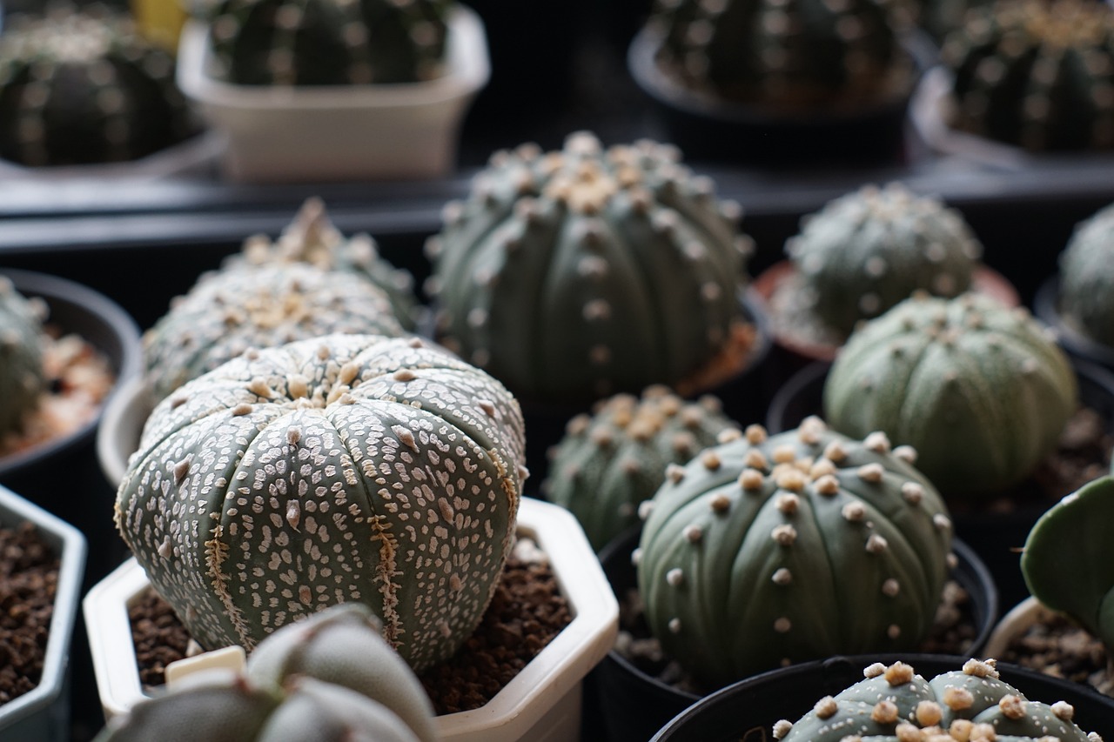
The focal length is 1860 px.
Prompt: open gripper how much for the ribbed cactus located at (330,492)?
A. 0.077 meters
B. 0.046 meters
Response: A

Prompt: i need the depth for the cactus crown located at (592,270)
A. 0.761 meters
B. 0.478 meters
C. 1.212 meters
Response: B

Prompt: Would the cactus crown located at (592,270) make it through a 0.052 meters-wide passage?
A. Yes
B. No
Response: B

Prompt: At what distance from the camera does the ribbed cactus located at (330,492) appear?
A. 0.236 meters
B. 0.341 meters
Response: B

